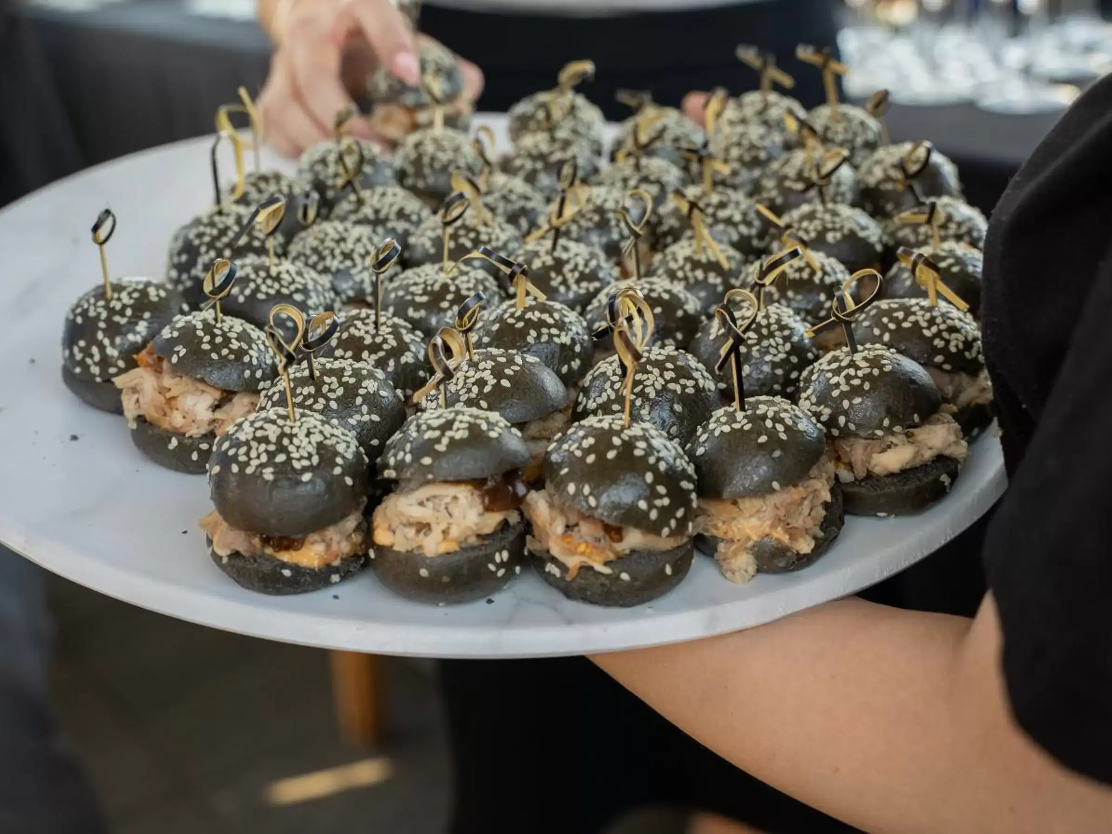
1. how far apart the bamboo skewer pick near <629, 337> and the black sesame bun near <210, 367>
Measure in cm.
I'd say 16.0 centimeters.
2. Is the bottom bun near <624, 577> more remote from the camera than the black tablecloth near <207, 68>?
No.
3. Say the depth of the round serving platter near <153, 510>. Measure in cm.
I'd estimate 66.9 centimeters.
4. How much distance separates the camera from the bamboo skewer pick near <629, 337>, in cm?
64.5 centimeters from the camera.
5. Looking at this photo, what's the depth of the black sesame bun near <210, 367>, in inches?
The depth is 27.4 inches.
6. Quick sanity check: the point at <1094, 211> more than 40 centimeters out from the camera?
Yes.
